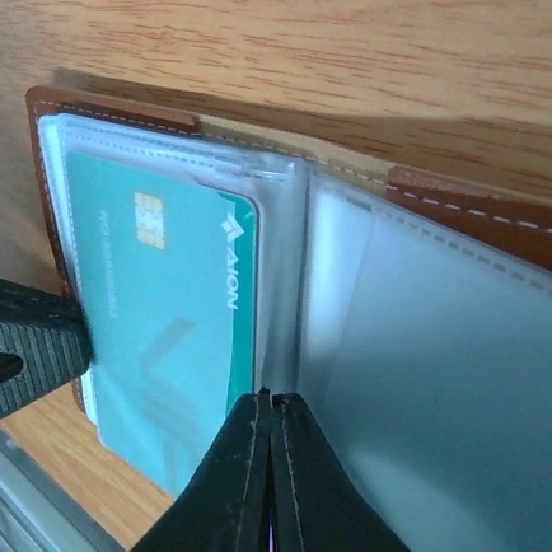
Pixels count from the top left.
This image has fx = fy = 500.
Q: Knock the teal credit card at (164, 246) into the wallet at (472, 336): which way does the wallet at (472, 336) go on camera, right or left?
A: right
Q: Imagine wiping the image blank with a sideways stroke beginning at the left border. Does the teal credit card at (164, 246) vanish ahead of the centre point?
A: yes
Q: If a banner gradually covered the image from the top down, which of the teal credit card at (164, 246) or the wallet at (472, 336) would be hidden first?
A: the teal credit card
